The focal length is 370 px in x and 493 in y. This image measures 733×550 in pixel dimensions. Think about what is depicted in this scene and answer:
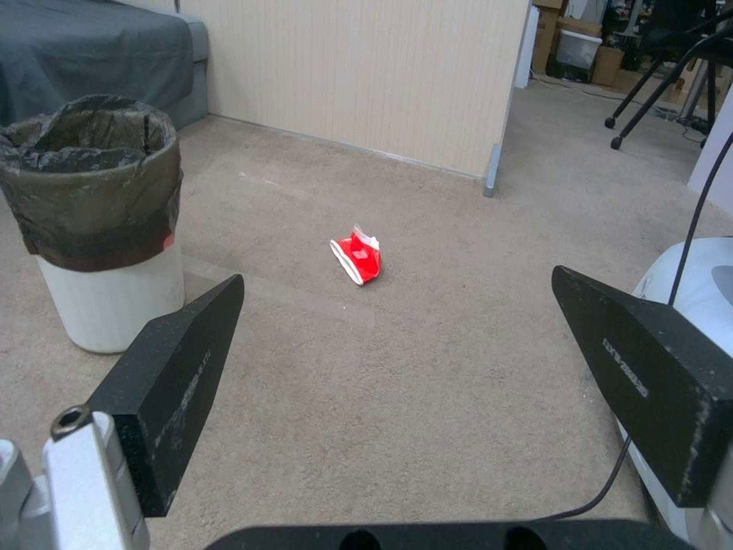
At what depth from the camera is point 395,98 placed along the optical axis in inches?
57.73

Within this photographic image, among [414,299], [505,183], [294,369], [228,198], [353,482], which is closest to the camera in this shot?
[353,482]

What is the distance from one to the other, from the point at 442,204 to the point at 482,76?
0.416 m

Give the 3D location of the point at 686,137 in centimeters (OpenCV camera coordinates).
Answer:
(206.7, -65.8, 238.8)

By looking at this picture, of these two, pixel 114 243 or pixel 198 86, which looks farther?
pixel 198 86

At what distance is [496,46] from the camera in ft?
4.300

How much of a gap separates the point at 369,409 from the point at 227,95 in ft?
4.595

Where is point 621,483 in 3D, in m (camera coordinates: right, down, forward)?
(0.385, 0.239, 0.560)

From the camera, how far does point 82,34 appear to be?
1.044 metres

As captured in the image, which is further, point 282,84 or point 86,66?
point 282,84

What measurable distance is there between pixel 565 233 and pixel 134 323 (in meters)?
1.191

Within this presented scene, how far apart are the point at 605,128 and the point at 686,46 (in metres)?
0.459

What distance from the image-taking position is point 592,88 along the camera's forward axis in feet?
10.885

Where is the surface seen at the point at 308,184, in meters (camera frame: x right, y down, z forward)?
(-0.199, -0.226, 1.262)

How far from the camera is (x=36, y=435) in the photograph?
53.5 cm

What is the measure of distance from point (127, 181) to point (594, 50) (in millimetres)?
3982

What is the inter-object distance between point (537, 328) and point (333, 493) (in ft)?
1.773

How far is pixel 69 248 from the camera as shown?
1.726ft

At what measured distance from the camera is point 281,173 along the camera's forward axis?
1299 millimetres

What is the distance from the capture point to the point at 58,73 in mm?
970

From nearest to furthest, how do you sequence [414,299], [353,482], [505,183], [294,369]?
[353,482], [294,369], [414,299], [505,183]

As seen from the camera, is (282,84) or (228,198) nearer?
(228,198)

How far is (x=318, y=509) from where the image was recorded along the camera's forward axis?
507mm
